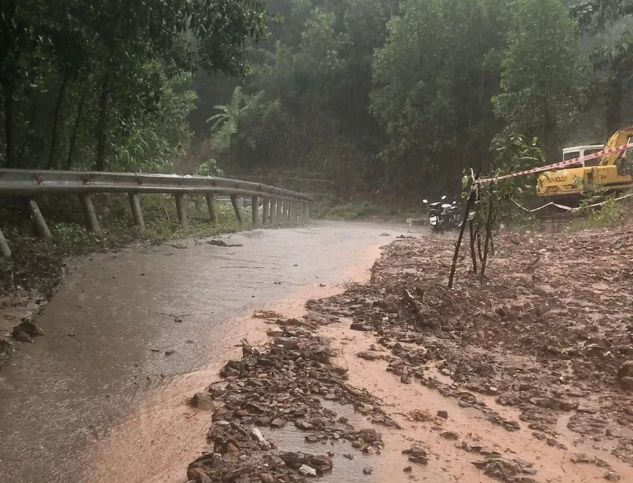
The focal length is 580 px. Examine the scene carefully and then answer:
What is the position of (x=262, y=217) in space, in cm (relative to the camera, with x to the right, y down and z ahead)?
(-138, -62, 1496)

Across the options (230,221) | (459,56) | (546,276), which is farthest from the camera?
(459,56)

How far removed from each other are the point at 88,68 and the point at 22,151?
2415mm

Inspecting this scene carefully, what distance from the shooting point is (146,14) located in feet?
22.7

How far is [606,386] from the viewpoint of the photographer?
3.69 metres

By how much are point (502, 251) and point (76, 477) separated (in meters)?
7.49

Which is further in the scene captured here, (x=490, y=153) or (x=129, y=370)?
(x=490, y=153)

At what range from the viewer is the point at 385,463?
2646 millimetres

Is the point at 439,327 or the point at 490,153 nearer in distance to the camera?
the point at 439,327

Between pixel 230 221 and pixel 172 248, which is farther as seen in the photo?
pixel 230 221

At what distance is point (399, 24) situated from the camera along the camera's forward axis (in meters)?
27.3

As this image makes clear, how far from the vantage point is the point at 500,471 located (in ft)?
8.50

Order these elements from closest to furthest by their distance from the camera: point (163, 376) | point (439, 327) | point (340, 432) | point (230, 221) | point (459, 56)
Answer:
point (340, 432)
point (163, 376)
point (439, 327)
point (230, 221)
point (459, 56)

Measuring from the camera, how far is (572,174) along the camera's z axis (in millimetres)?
18188

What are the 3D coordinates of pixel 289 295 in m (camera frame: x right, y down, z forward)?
(-0.26, 0.54, 5.78)

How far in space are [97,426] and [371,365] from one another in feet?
5.80

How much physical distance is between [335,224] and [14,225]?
13781 mm

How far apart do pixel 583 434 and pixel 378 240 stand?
10007mm

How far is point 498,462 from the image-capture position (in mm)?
2656

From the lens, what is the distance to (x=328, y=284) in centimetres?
656

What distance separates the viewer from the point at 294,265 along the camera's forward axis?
7.68 metres

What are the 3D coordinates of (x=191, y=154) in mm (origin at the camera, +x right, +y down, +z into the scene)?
(-8039, -5581, 37375)

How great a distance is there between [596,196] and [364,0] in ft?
70.5
